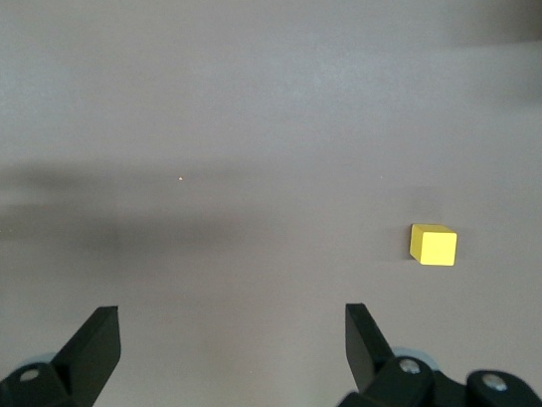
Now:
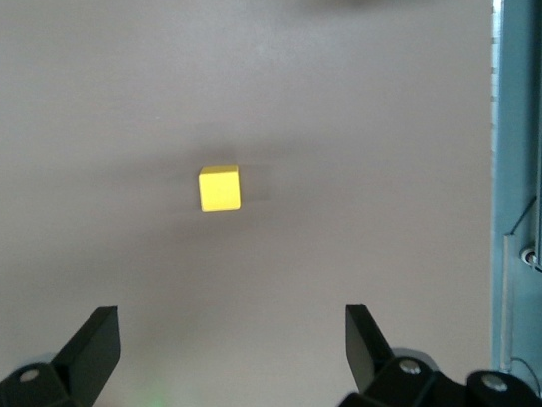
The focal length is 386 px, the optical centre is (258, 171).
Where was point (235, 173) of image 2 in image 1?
[454, 234]
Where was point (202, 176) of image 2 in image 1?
[423, 233]
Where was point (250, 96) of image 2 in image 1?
[464, 166]
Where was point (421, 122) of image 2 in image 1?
out of view
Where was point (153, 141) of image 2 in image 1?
[374, 197]
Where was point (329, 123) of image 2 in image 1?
[531, 197]
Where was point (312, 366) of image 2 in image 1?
out of view
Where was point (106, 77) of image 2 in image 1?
[345, 139]
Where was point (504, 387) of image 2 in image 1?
on the gripper
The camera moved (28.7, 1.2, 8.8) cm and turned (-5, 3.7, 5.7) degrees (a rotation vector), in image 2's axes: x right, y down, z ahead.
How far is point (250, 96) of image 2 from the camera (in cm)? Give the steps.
Match in image 1: (464, 166)
Lens distortion: small
Corrected for the turn = (464, 166) rotated by (5, -3.7, -5.7) degrees = (431, 114)
Parallax in x = 431 - 250 = 181 px
Pixels from centre = 431 - 258 = 173 px
Depth = (focal length · move right - pixels from centre · move ahead) / parallax = (386 · 28.7 - 173 · 8.8) / 181 = (11078.2 - 1522.4) / 181 = 9555.8 / 181 = 52.8 cm
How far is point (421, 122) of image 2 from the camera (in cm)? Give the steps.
Match in image 1: out of view, so can't triangulate
Depth by eye ≈ 53.7 cm
